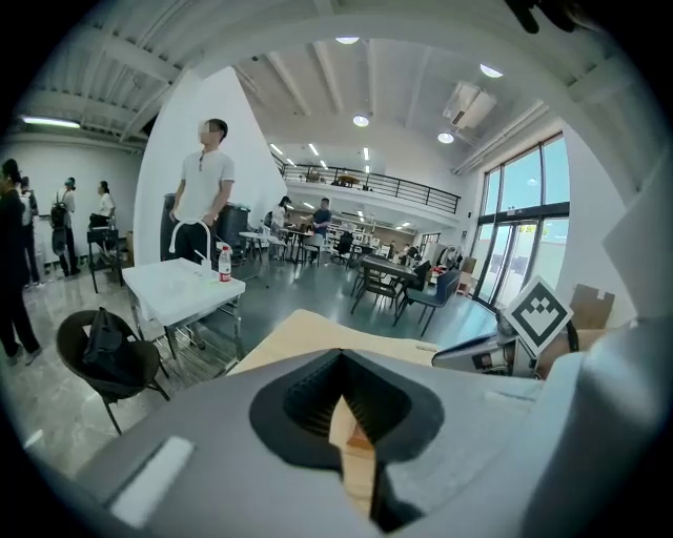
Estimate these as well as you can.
[request] Can you tell how far the surface at (328, 333) is from the camera in metres?
[reply] approximately 0.66 metres
[request] how far the surface at (211, 189) from the surface at (253, 161)
(Unit: metres)
[reply] approximately 2.66 metres
[request] How far from the camera would you say the surface at (476, 227) is in metres?
[reply] approximately 4.28 metres
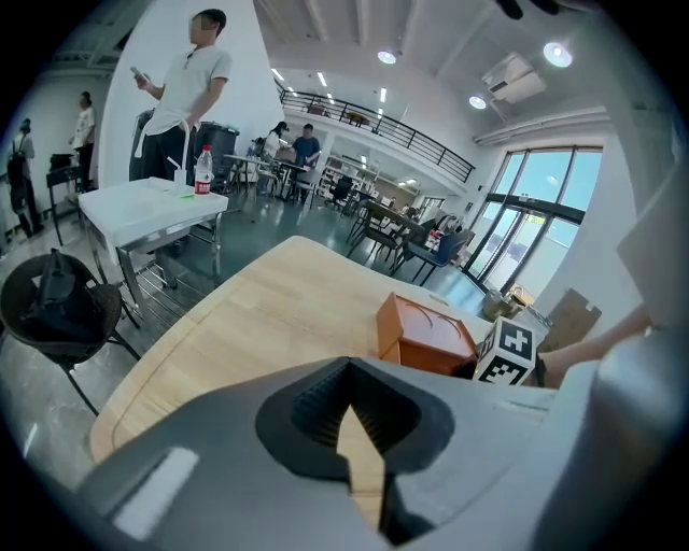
[request] Can you tell how far the surface at (298, 178) is from the camera in metres?
[reply] approximately 2.63 metres
[request] how far the surface at (240, 239) from the surface at (220, 165)
(Unit: metres)
[reply] approximately 1.41 metres
[request] How far from the camera would you say the surface at (220, 300) is in metres?
[reply] approximately 0.26 metres
